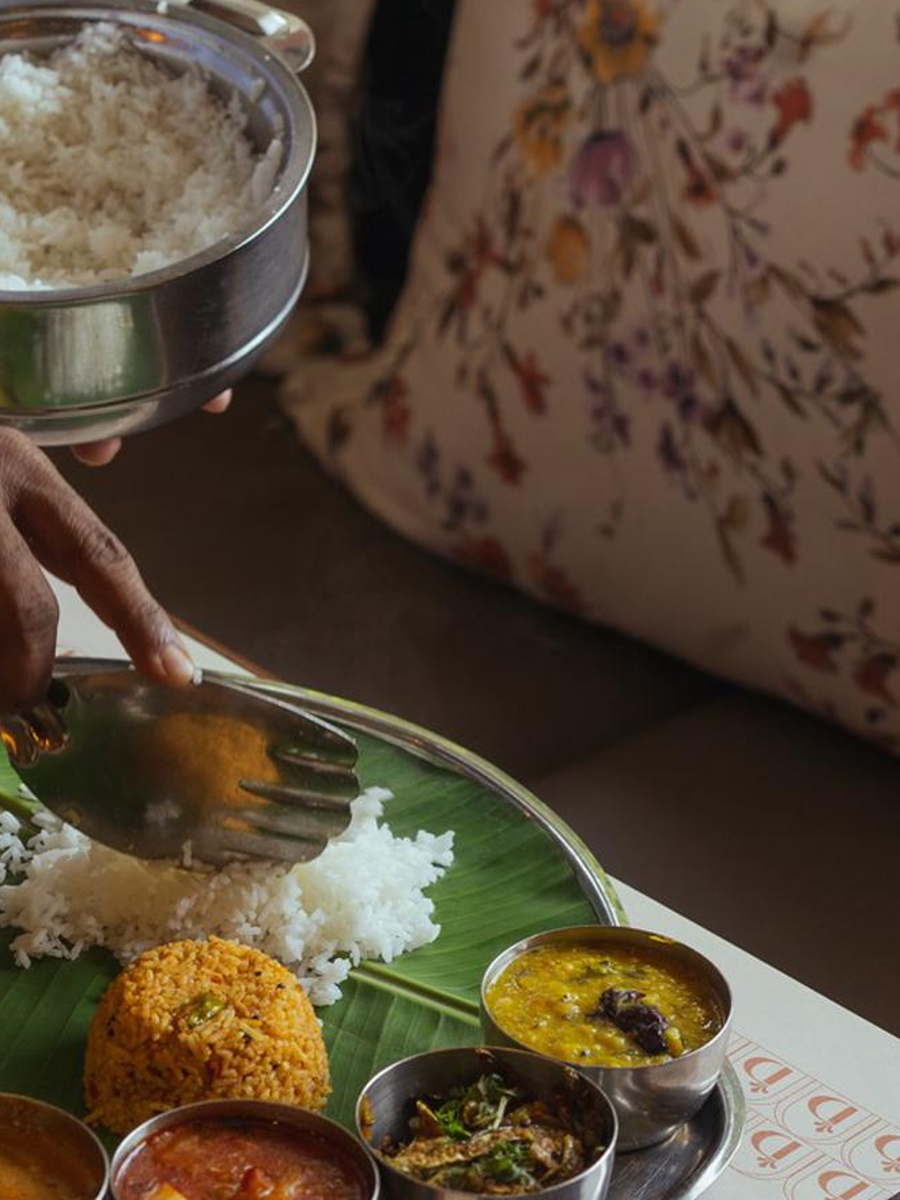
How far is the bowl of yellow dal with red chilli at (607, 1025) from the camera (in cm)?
98.2
